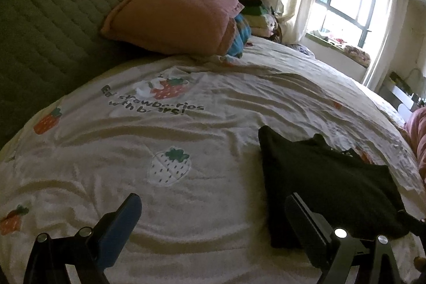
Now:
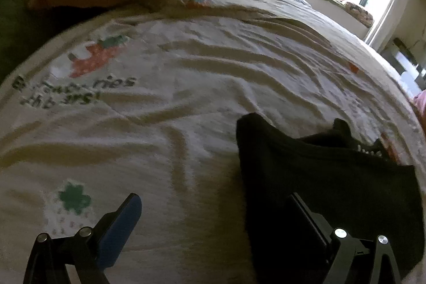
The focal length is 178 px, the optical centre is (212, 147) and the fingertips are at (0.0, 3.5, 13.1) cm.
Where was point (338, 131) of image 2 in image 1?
[314, 139]
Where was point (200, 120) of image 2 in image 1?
[241, 129]
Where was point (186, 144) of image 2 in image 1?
[236, 138]
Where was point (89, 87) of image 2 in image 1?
[174, 106]
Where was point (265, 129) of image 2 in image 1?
[271, 132]
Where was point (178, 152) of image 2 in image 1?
[232, 140]
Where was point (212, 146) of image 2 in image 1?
[248, 141]
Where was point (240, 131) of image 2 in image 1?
[261, 133]
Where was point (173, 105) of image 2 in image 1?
[227, 121]
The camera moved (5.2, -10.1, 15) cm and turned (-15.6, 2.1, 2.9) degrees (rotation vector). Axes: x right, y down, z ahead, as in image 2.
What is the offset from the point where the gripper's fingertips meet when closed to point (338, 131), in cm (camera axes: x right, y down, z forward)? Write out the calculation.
Same point in image 1: (314, 139)
Lens distortion: large, but it has little effect on this depth
Without the rotation = (314, 139) rotated by (15.6, -2.1, -2.9) degrees = (309, 84)
Shift in y = 84 - 131 = -47 px
Pixels from centre = 84 - 147 = -63 px
Depth = (focal length * move down - pixels from centre * move ahead) / shift = (178 * (-10.1) - (-63) * 15) / (-47) = (-1797.8 - (-945)) / (-47) = -852.8 / (-47) = 18.1 cm
Right of the camera ≈ 15.8 cm
Down from the camera ≈ -1.9 cm
From the fingertips = (right, down, depth) - fingertips = (15.8, -1.9, 18.1) - (0.0, 3.5, 13.1) = (15.8, -5.4, 5.0) cm
Between the fingers? no
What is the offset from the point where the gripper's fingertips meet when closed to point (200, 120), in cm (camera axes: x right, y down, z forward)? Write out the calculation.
Same point in image 1: (241, 129)
Lens distortion: small
Without the rotation = (241, 129) rotated by (15.6, -2.1, -2.9) degrees = (234, 76)
Shift in y = 76 - 120 = -44 px
Pixels from centre = 76 - 147 = -71 px
Depth = (focal length * move down - pixels from centre * move ahead) / shift = (178 * (-10.1) - (-71) * 15) / (-44) = (-1797.8 - (-1065)) / (-44) = -732.8 / (-44) = 16.7 cm
Right of the camera = (x - centre x) * depth / focal length = (200 - 212) * 16.7 / 178 = -1.1 cm
Down from the camera = (y - centre y) * depth / focal length = (120 - 147) * 16.7 / 178 = -2.5 cm
From the fingertips = (right, down, depth) - fingertips = (-1.1, -2.5, 16.7) - (0.0, 3.5, 13.1) = (-1.1, -6.0, 3.6) cm
Between the fingers? no
